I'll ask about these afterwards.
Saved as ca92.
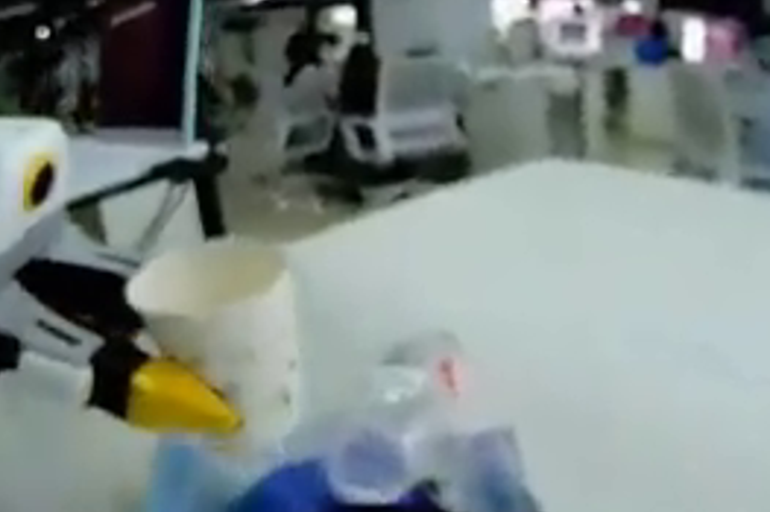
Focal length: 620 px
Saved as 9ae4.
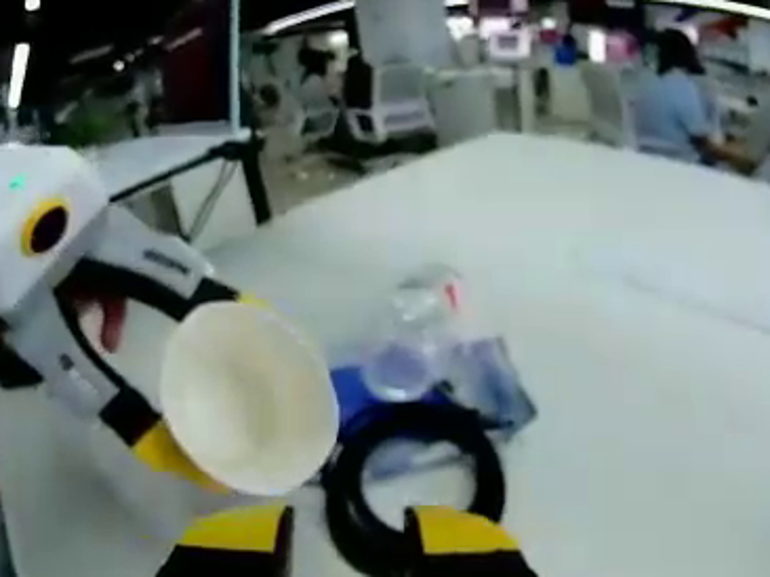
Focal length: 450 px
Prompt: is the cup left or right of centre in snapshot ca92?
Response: left

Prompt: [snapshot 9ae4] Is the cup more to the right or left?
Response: left

